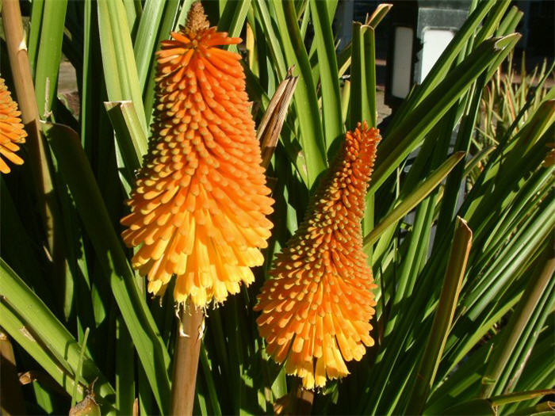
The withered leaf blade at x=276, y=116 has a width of 1.5 centimeters.
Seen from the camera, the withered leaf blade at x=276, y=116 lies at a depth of 60.4 centimeters.
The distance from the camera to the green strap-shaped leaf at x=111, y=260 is 60.0 centimeters.
